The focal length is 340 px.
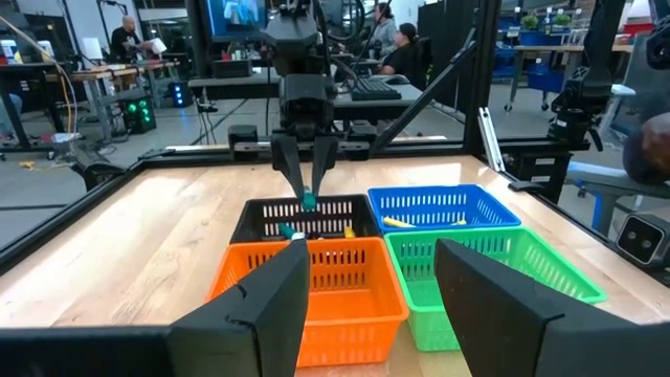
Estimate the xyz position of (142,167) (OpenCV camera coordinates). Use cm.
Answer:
(-41.0, -5.3, 70.8)

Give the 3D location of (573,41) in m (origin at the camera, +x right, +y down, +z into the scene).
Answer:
(2.695, -1.730, 3.839)

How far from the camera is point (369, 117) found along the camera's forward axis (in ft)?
3.674

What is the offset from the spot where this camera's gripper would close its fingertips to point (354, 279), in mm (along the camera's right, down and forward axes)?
(7, 70, 240)

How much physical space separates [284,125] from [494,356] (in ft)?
1.218

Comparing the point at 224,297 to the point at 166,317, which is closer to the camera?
the point at 224,297

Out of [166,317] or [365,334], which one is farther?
[166,317]

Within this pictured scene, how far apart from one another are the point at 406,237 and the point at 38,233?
0.482m

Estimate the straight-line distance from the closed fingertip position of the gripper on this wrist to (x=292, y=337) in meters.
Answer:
0.038

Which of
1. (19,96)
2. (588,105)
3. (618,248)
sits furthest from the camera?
(19,96)

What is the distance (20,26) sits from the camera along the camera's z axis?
10.992ft

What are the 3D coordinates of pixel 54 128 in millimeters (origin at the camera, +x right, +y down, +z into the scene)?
(-2978, -675, 3527)

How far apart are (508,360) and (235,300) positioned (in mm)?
57

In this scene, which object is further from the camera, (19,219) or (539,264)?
(19,219)

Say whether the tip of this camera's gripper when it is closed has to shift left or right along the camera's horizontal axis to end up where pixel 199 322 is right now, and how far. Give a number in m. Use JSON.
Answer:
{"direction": "left", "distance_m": 0.034}

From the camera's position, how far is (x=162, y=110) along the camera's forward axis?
4912 mm

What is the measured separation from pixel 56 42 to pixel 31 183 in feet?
5.526

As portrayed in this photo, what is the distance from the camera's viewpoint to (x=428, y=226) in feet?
1.521

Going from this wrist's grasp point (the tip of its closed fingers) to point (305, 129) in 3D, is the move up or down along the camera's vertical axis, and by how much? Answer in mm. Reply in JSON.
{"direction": "up", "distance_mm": 96}

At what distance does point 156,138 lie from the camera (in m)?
3.492

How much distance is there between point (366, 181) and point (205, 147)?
1.382 feet

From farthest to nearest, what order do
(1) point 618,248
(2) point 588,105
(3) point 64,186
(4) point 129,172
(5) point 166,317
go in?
1. (3) point 64,186
2. (2) point 588,105
3. (4) point 129,172
4. (1) point 618,248
5. (5) point 166,317

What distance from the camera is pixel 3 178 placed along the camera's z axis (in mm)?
2873

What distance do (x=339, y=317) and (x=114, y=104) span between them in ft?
13.769

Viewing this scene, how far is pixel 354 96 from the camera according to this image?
44.22 inches

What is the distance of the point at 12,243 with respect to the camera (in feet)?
1.394

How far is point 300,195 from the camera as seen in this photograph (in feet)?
1.244
